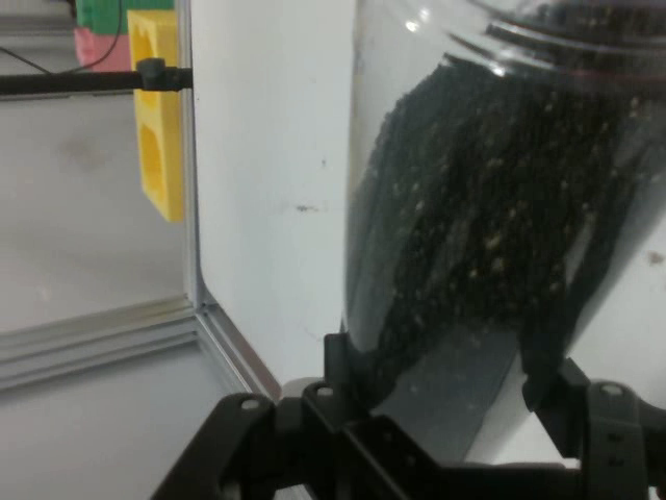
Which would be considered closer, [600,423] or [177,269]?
[600,423]

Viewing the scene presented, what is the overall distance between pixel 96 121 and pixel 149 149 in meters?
0.761

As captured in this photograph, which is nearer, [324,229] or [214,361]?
[324,229]

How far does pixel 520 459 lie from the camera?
359 millimetres

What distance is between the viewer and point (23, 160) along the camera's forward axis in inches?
55.74

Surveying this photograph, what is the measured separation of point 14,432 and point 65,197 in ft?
2.119

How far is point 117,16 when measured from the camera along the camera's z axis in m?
1.881

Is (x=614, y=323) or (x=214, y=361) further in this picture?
(x=214, y=361)

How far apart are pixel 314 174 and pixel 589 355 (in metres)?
0.270

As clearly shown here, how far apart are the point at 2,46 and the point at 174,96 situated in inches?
74.43

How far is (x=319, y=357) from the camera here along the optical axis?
1.854 feet

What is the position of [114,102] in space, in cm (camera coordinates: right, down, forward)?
(-60.9, -41.0, 176.7)

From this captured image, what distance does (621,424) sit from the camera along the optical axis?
0.387ft

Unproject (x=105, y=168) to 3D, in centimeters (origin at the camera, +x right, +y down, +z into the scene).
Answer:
(-52.0, -18.5, 144.5)

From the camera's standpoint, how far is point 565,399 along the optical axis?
14.9cm

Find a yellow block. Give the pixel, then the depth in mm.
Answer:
(157, 125), 905 mm

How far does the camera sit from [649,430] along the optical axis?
128 mm

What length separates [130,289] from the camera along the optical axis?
1.095 meters
